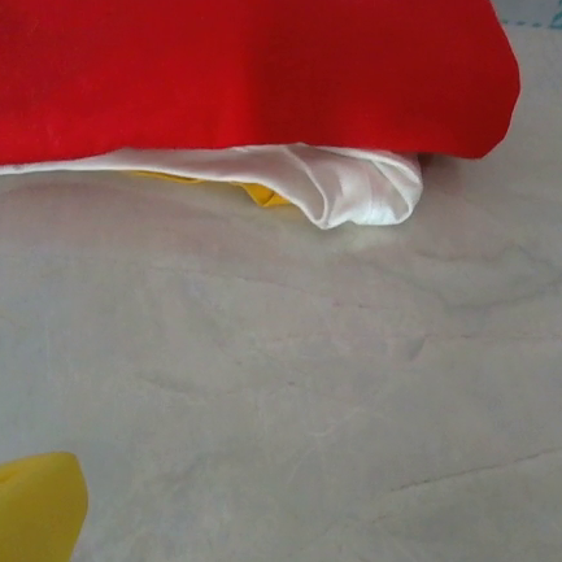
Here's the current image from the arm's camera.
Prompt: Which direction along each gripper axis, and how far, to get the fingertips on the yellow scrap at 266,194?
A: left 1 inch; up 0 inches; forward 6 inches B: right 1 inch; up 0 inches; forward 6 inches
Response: A

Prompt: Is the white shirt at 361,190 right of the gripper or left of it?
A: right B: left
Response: A

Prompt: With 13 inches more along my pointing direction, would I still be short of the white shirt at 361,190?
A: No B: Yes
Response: A

